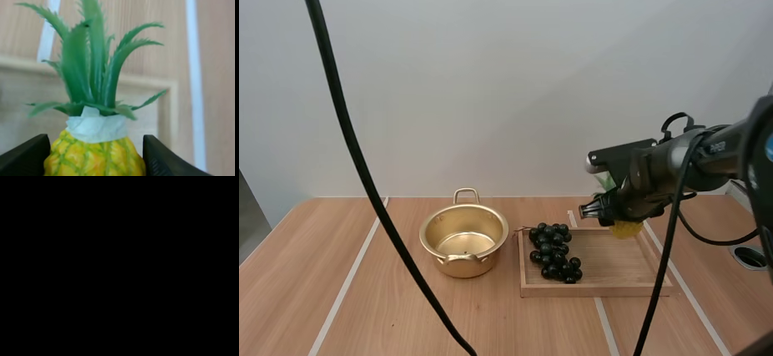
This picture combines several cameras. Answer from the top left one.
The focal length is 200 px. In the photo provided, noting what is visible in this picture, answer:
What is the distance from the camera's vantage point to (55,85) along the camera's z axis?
0.165 meters

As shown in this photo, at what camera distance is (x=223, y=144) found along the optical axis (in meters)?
0.188

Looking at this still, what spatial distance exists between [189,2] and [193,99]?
0.112 m

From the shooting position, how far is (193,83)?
197mm

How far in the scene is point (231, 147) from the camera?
18.8 cm

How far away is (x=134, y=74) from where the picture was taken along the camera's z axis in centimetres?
18.5

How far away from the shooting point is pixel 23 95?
159mm

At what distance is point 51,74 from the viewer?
167mm

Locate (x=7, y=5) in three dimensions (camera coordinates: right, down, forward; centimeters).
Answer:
(-10.3, -7.7, 18.3)

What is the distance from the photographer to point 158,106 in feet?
0.583

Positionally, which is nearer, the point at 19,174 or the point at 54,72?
the point at 19,174

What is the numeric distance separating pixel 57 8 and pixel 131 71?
95mm

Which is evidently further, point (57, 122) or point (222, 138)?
point (222, 138)

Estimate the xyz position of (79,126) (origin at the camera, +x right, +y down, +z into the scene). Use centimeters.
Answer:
(-1.9, 1.9, 9.6)

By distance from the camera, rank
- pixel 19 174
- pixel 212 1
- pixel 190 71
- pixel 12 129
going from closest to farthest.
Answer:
1. pixel 19 174
2. pixel 12 129
3. pixel 190 71
4. pixel 212 1

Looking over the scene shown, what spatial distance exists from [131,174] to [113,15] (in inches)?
6.23

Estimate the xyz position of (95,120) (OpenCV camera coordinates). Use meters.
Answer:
(-0.011, 0.016, 0.096)

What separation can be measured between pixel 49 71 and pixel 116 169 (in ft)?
0.365

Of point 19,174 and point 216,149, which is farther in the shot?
point 216,149

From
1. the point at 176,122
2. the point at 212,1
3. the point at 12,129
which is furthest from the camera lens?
the point at 212,1

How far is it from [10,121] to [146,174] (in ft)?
0.373

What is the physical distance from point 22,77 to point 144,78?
0.349ft

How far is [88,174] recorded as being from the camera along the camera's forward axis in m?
0.085
